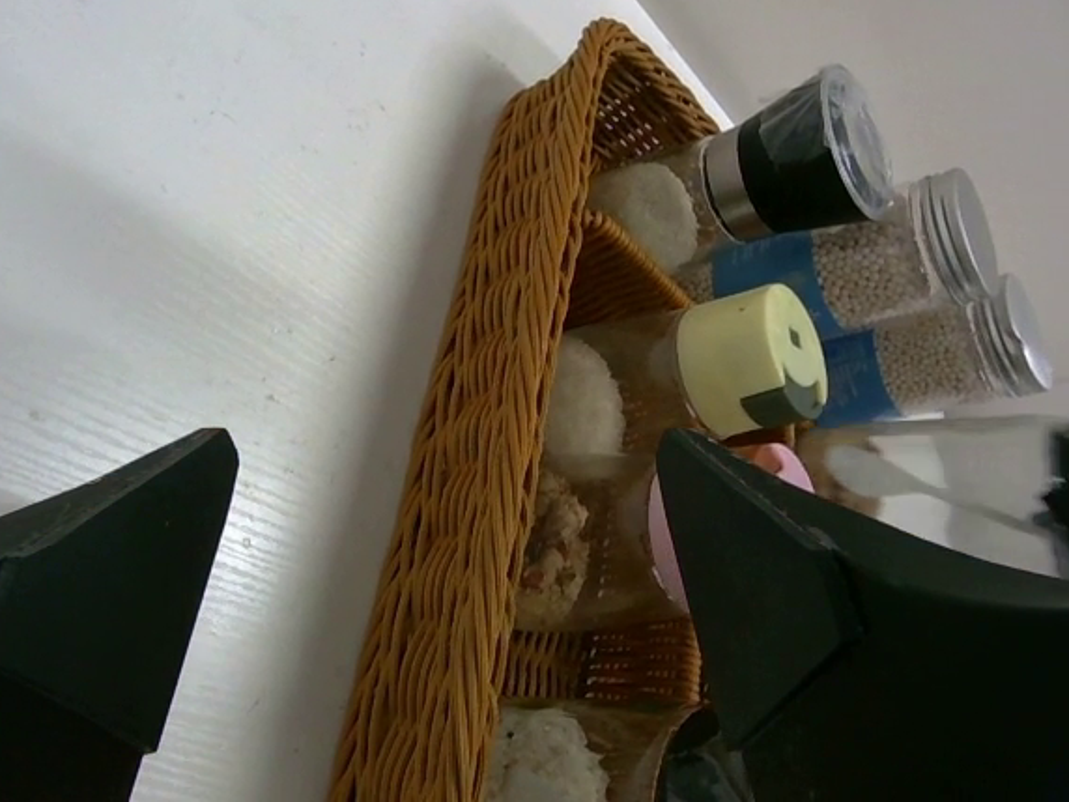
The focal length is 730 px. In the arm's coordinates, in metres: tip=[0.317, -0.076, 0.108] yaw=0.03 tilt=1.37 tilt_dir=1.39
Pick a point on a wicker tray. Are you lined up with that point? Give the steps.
Wicker tray: at (548, 264)
Spot straight below the gripper: (219, 511)
Gap right in the image ≈ 0.074 m
Gap up in the image ≈ 0.085 m
Image right, in the arm's axes = (cos(yaw), sin(yaw)) = (cos(0.03), sin(0.03)) = (1.000, 0.030)
Image up, in the arm's axes = (-sin(yaw), cos(yaw)) = (-0.030, 1.000)
Move = gap right × image right + gap up × image up = 0.074 × (1.000, 0.030) + 0.085 × (-0.030, 1.000) = (0.071, 0.087) m
New position = tip + move = (0.317, -0.076) + (0.071, 0.087) = (0.388, 0.011) m
Length of the move = √(0.071² + 0.087²) = 0.112 m
Lined up (within 0.02 m)? 0.112 ≥ 0.02, so no
